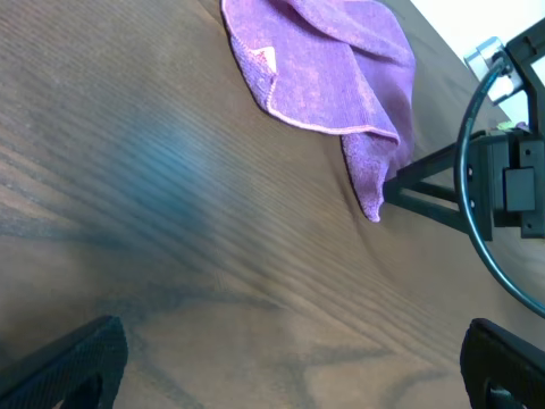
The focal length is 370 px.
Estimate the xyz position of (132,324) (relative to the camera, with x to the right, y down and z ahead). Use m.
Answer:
(-0.069, 0.059, 0.185)

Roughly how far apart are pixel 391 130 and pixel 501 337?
28.3 centimetres

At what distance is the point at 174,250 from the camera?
0.209 meters

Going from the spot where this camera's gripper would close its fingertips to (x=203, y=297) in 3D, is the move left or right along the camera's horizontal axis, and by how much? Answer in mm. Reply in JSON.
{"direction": "left", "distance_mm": 43}

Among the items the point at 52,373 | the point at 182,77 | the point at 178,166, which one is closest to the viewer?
the point at 52,373

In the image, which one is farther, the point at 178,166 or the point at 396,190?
the point at 396,190

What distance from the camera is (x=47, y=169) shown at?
182 mm

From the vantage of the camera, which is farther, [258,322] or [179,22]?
[179,22]

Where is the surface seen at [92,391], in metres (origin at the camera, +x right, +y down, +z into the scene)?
(-0.041, 0.042, 0.085)

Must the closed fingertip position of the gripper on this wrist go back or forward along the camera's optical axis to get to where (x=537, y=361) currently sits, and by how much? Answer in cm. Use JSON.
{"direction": "back", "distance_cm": 2.9}

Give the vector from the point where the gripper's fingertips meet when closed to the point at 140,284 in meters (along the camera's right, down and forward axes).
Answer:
(-0.072, 0.007, 0.098)

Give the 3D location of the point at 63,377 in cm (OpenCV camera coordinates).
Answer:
(-4.1, 3.4, 7.3)

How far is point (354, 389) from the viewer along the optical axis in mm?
258

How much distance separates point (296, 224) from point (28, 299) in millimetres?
166

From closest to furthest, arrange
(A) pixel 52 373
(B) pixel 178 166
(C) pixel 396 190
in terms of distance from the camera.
1. (A) pixel 52 373
2. (B) pixel 178 166
3. (C) pixel 396 190

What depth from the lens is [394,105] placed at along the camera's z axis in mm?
392

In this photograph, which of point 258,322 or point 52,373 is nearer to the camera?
point 52,373

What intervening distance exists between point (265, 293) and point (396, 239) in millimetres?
163

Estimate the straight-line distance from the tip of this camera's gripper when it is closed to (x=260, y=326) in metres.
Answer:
0.139

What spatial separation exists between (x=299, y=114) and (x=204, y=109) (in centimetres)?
8.5

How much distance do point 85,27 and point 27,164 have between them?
9.2 cm

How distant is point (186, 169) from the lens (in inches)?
9.02

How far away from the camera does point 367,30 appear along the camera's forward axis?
1.217 ft

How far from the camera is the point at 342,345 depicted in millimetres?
263

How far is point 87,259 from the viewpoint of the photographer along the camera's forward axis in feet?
0.596

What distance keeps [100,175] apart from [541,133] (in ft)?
0.836

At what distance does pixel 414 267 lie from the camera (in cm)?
34.7
